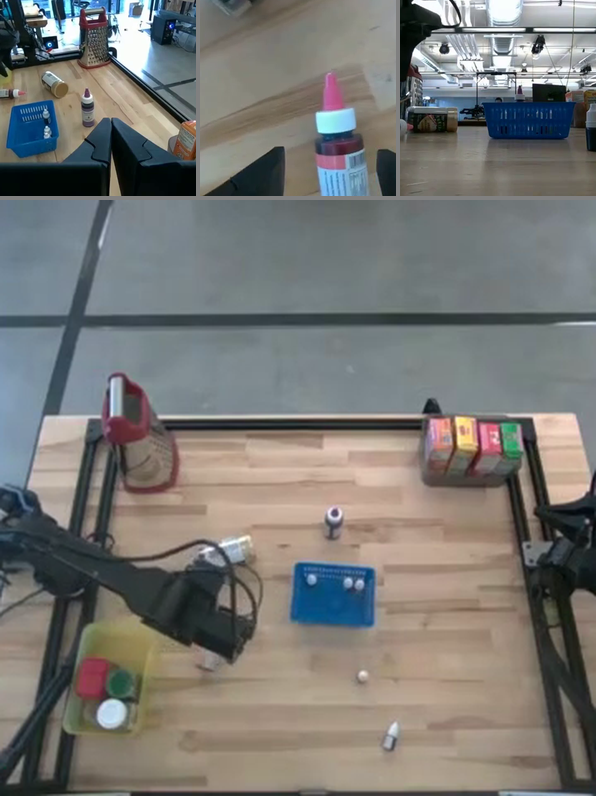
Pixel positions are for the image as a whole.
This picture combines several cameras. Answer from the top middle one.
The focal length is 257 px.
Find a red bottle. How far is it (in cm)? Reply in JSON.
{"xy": [341, 186], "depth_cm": 17.2}
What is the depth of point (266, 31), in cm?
19.3
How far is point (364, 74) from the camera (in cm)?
19.5
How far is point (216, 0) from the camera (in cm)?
15.1
